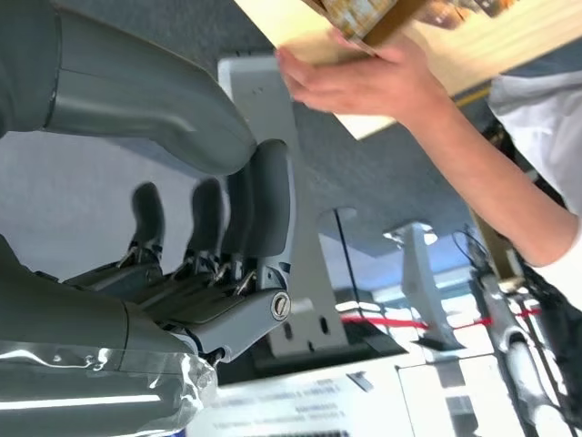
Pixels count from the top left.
Looking through the camera, the surface at <295, 321> is about 1157 millimeters away.
Comparing the surface at <518, 360> and the surface at <543, 32>, the smaller distance from the camera belongs to the surface at <543, 32>.
The surface at <266, 343> sits 1122 millimeters from the camera.
Between the surface at <543, 32> and the surface at <516, 40>, the distance is 24 millimeters.
The camera sees the surface at <516, 40> at a depth of 459 millimeters.
